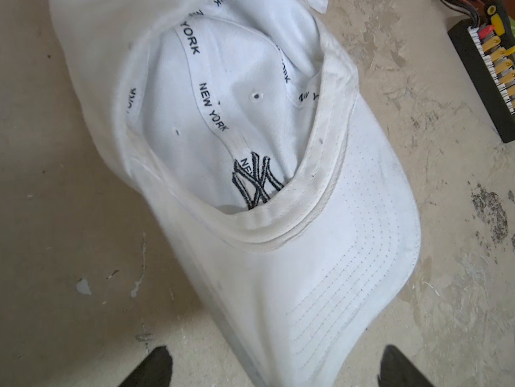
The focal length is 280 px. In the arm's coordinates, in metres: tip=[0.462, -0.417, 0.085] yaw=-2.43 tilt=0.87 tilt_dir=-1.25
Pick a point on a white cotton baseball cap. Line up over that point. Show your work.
White cotton baseball cap: at (241, 167)
Spot straight below the gripper: (229, 342)
Offset right in the image ≈ 0.001 m
Offset up in the image ≈ 0.093 m
Image right, in the arm's axes = (cos(yaw), sin(yaw)) = (cos(-2.43), sin(-2.43)) = (-0.757, -0.653)
Image up, in the arm's axes = (-sin(yaw), cos(yaw)) = (0.653, -0.757)
Move = offset right × image right + offset up × image up = 0.001 × (-0.757, -0.653) + 0.093 × (0.653, -0.757) = (0.060, -0.071) m
Goal = tip + move = (0.462, -0.417) + (0.060, -0.071) = (0.522, -0.488) m
Length of the move = √(0.060² + (-0.071)²) = 0.093 m
Lined up already (within 0.02 m)? 0.093 ≥ 0.02, so no
